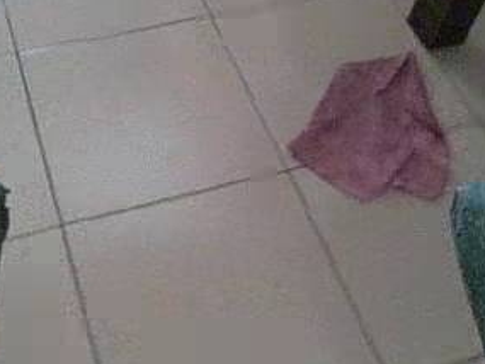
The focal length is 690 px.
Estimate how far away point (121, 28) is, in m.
1.00
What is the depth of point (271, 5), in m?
1.04
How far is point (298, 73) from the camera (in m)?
0.96
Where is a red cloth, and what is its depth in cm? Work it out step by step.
Position in the image: (376, 130)
Opposite edges: (290, 148), (439, 122)
Size in pixels = √((439 − 290)² + (148 − 122)²) = 151 px
Real size ≈ 20.9 cm
Distance from the camera = focal length × real size / size in pixels = 690 × 20.9 / 151 = 95.5 cm
